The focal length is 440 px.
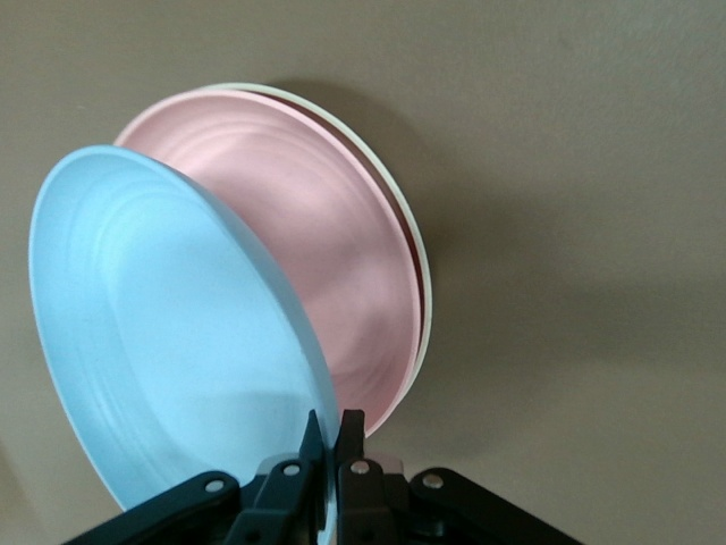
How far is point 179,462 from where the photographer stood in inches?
9.02

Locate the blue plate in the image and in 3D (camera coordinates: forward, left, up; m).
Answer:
(170,329), at (0.215, 0.096, -0.027)

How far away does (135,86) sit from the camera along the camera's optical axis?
261 mm

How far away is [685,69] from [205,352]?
0.23 meters

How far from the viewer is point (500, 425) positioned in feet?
0.77

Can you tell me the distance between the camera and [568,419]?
0.718ft

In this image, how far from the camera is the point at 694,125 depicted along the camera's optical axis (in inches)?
6.44

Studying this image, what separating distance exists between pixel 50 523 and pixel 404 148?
1.821 ft

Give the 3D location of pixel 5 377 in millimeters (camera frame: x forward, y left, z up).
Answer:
(422, 350, -100)

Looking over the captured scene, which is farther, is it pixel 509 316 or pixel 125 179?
pixel 509 316

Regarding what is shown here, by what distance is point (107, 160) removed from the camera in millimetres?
169

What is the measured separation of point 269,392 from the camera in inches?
7.80

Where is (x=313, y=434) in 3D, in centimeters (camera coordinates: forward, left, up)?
(14.0, 1.7, -5.1)

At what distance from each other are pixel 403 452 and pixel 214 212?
18.9 centimetres

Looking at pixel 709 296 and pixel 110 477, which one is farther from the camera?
pixel 110 477

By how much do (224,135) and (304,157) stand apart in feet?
0.16

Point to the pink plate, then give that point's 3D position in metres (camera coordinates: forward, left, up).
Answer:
(340,261), at (0.227, 0.013, 0.006)

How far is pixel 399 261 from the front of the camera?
21.2 cm

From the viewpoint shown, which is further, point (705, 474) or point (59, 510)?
point (59, 510)
